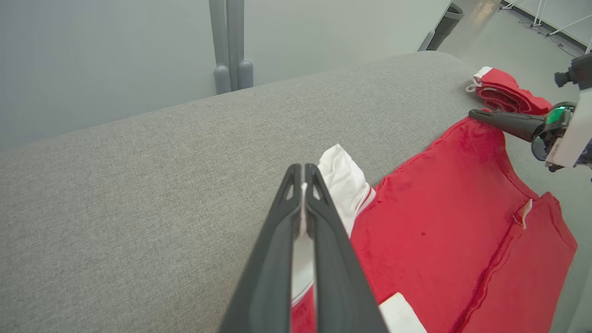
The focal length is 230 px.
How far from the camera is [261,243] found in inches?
2.54

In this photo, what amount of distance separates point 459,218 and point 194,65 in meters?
0.59

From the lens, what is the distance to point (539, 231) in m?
0.27

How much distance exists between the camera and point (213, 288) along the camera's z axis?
0.18m

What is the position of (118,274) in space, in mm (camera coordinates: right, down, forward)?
(-146, 96, 174)

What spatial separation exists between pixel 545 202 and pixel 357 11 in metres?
0.68

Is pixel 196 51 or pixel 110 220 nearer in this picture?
pixel 110 220

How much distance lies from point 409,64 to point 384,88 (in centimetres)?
15.4

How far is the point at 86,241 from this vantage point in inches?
7.22

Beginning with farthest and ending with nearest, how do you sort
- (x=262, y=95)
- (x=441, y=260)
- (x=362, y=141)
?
(x=262, y=95)
(x=362, y=141)
(x=441, y=260)

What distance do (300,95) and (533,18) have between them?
12.851 ft

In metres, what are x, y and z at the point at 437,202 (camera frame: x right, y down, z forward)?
(0.167, 0.054, 0.266)

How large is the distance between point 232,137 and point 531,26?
12.609 feet

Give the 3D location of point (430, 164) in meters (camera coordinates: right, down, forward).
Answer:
(0.178, 0.010, 0.298)

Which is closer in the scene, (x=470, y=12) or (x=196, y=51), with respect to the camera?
(x=196, y=51)

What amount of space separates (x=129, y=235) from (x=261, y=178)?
0.428 ft

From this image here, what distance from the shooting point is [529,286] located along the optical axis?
0.22 metres

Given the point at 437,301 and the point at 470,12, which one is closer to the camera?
the point at 437,301

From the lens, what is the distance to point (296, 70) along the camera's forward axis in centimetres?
73.1

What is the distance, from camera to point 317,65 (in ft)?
2.52

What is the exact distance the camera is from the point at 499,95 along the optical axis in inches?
16.06

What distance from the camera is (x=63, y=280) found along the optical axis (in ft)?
0.54

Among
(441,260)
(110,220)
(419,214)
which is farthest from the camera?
(419,214)
